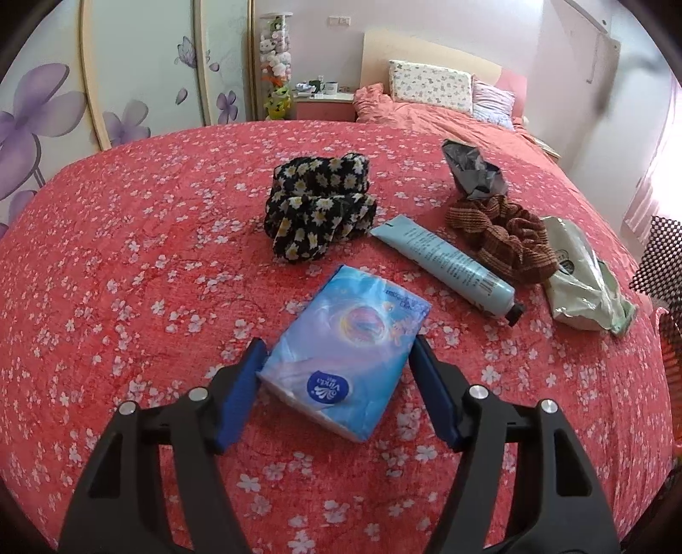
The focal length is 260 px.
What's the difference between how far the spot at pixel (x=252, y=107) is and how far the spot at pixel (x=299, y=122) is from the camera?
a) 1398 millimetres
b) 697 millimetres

a) 1398 millimetres

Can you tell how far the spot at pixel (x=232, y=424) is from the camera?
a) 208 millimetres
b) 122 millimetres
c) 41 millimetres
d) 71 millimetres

d) 71 millimetres

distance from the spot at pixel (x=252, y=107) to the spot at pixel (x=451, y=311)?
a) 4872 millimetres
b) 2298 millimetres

b) 2298 millimetres

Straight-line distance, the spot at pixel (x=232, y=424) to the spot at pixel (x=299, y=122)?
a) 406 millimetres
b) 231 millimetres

a) 406 millimetres

